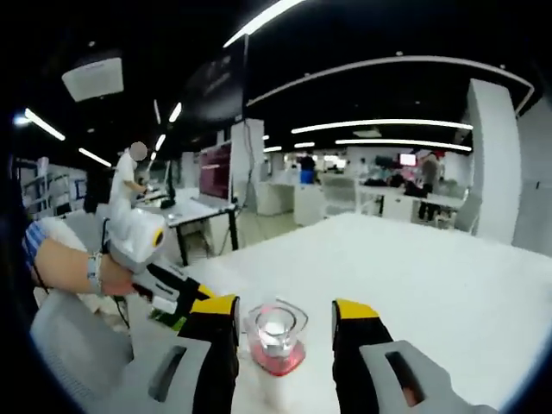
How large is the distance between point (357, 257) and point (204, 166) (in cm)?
77.0

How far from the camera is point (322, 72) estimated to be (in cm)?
234.0

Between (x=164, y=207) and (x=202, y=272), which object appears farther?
(x=164, y=207)

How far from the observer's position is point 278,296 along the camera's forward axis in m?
0.37

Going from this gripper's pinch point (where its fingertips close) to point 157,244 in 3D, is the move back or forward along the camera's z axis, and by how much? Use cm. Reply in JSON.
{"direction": "forward", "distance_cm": 6.4}

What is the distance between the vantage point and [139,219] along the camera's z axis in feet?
0.55

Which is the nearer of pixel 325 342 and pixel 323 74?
pixel 325 342

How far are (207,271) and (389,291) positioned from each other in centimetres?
47.9

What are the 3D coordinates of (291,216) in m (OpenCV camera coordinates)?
(0.124, 0.025, 3.897)

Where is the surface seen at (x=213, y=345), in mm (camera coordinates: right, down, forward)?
(-29, 53, 55)

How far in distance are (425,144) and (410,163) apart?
0.83 m

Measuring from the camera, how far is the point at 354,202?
1932 millimetres

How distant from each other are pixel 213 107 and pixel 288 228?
2.73 m

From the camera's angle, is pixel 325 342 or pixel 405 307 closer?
pixel 325 342

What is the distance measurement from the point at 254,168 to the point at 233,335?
402.6 centimetres

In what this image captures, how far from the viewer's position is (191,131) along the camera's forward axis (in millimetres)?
738

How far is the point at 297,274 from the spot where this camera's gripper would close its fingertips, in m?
0.35

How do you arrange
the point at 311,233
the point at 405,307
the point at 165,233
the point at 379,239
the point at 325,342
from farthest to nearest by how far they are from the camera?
the point at 311,233, the point at 379,239, the point at 405,307, the point at 325,342, the point at 165,233

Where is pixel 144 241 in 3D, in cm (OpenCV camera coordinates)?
(-16.5, 3.1, 16.4)

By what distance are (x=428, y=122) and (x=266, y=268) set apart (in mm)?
5271

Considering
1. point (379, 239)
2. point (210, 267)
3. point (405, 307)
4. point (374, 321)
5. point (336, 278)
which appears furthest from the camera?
point (379, 239)

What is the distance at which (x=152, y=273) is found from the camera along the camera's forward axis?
0.663 ft

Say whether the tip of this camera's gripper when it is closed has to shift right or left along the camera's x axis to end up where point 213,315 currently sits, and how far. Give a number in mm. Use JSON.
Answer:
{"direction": "left", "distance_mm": 48}

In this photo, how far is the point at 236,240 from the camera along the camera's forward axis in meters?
0.88

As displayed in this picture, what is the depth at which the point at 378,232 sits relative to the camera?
0.75m

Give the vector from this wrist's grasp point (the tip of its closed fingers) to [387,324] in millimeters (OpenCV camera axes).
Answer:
(179, 150, 130)

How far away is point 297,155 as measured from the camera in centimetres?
483.3
